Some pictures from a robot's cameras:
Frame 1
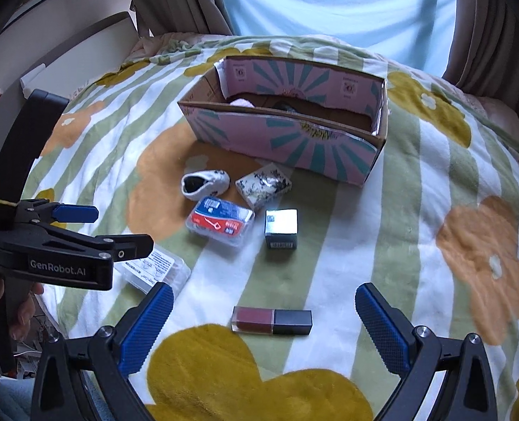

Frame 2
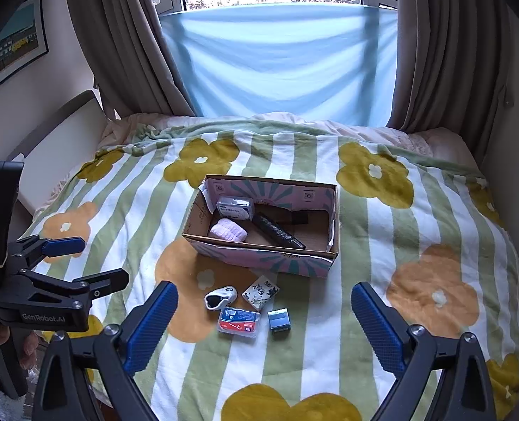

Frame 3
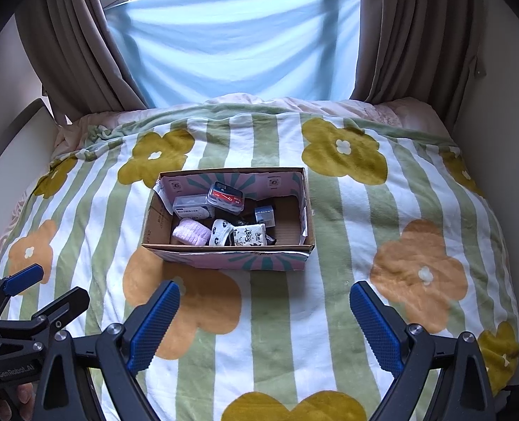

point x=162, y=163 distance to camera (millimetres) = 515
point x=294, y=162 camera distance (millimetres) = 492
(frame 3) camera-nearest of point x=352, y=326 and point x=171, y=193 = point x=352, y=326
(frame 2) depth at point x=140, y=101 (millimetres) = 727
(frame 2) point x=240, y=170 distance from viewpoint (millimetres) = 513
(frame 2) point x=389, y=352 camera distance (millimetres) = 61
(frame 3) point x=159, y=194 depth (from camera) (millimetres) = 381
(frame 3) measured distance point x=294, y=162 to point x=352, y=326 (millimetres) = 370
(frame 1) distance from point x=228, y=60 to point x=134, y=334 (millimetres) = 400
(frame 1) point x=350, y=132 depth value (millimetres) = 197
